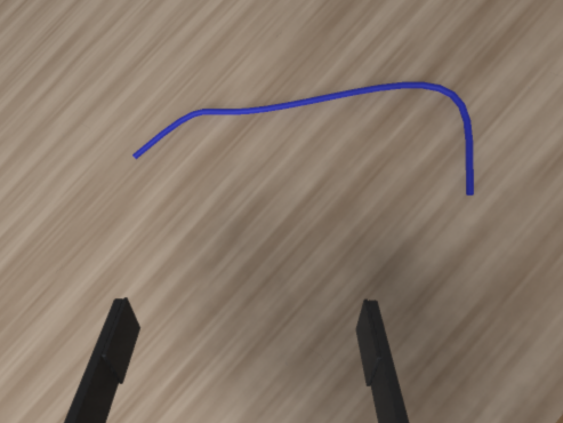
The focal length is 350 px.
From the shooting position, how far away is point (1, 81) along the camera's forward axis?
22.6 cm

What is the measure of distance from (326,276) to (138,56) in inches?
6.89

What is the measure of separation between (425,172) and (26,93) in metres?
0.248

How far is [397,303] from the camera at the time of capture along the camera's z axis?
0.571 ft

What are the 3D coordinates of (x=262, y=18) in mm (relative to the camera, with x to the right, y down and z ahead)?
(-12, -117, 211)

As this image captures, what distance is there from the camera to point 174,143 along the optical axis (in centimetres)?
20.3

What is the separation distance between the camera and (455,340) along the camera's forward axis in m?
0.169

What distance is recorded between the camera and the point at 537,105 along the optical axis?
184 millimetres

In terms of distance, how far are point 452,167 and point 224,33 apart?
5.98 inches

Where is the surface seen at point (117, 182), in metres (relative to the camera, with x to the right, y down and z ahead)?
(-0.096, -0.017, 0.203)

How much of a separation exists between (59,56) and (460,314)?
278 millimetres

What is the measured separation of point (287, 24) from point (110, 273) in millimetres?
176

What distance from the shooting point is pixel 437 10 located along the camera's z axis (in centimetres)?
19.9

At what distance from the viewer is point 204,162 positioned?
0.199 metres

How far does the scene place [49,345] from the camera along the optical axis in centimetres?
19.0

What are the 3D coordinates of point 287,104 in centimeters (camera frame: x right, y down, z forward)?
(0.3, -5.9, 19.6)

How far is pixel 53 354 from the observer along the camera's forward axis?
189 mm
